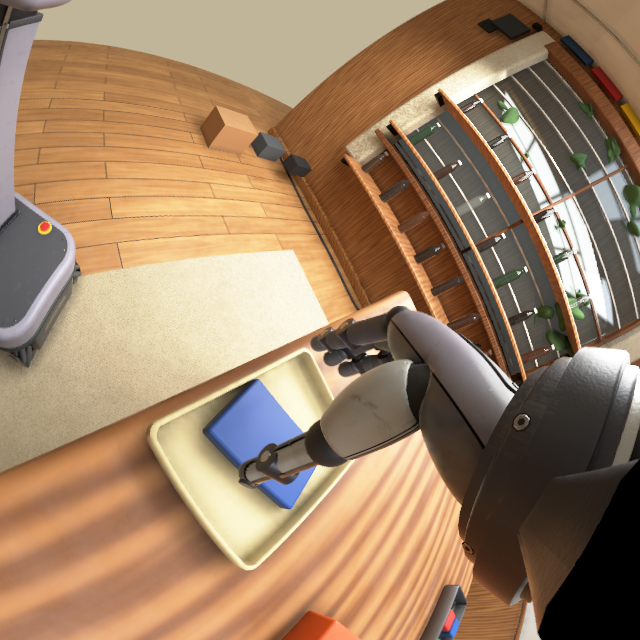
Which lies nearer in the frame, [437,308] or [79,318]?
[79,318]

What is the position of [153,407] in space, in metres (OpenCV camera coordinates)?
(-0.114, 0.060, 0.158)

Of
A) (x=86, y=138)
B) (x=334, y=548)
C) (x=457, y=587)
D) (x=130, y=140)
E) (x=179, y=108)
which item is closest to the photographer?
(x=334, y=548)

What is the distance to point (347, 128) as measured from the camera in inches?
71.47

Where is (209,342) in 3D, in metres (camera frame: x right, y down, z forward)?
(-0.455, 0.093, 1.066)

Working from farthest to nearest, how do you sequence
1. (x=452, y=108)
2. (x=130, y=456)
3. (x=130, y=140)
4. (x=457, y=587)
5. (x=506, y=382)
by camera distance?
(x=452, y=108)
(x=130, y=140)
(x=457, y=587)
(x=130, y=456)
(x=506, y=382)

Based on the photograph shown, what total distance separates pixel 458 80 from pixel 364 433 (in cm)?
214.5

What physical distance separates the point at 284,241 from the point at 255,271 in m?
0.41

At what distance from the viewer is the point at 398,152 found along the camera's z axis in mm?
1609

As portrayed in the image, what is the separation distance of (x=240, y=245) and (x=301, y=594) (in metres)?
1.48

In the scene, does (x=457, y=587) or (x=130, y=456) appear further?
(x=457, y=587)

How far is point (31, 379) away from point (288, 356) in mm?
914

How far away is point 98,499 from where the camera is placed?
0.10 m

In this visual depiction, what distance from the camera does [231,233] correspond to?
4.582 feet

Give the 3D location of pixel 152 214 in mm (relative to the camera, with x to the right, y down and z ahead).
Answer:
(-783, -493, 1053)

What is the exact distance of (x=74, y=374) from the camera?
2.032 ft

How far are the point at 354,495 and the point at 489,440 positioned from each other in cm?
25.3

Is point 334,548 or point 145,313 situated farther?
point 145,313

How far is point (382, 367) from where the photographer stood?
0.08 metres

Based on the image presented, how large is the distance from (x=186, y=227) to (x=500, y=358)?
193.3 cm

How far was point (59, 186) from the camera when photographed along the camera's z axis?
698 mm

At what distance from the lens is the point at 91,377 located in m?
0.66

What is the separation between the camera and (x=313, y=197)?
2118 mm
